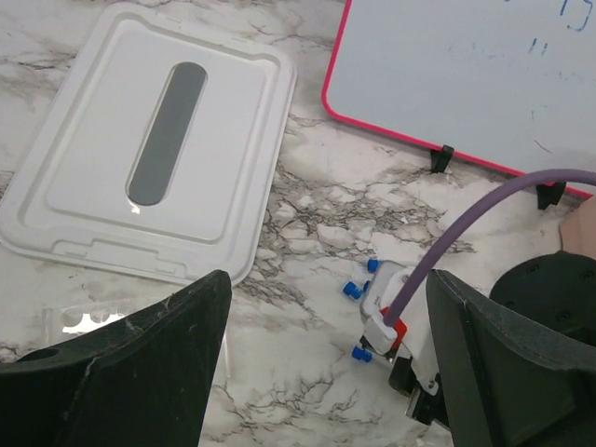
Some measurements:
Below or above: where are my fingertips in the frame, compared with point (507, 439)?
In the frame, the fingertips are above point (507, 439).

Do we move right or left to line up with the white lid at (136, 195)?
Left, I think.

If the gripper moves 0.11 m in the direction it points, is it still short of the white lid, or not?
yes

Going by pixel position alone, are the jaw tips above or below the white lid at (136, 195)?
The jaw tips appear below the white lid at (136, 195) in the camera image.

